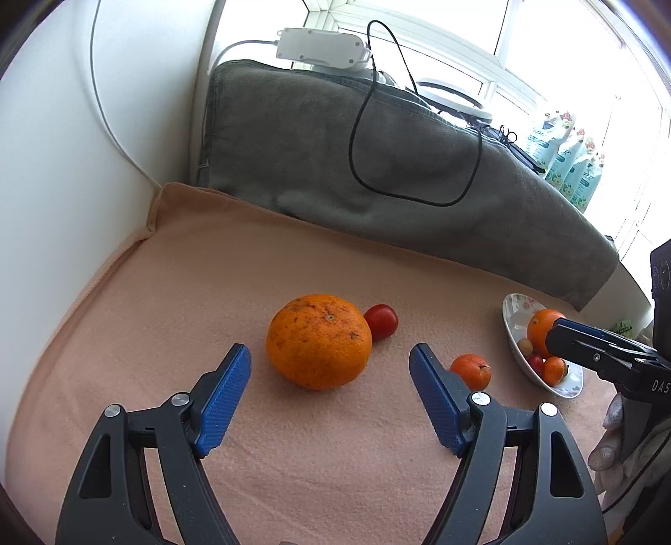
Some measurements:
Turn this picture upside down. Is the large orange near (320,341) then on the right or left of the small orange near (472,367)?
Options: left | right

right

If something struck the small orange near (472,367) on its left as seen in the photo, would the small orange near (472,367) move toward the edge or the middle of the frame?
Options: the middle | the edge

the edge

